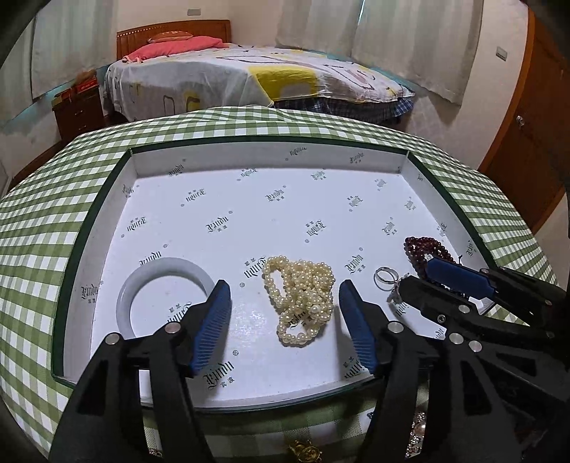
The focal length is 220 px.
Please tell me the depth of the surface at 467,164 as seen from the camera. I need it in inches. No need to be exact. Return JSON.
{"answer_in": 45}
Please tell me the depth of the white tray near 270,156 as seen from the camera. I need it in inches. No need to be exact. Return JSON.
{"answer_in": 9}
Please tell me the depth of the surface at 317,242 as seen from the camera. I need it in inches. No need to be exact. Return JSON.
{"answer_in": 7}
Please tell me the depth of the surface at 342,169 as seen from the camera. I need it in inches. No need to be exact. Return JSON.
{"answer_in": 9}
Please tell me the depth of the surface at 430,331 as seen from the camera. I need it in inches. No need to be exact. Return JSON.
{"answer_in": 5}
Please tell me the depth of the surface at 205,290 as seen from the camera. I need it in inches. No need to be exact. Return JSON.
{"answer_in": 5}
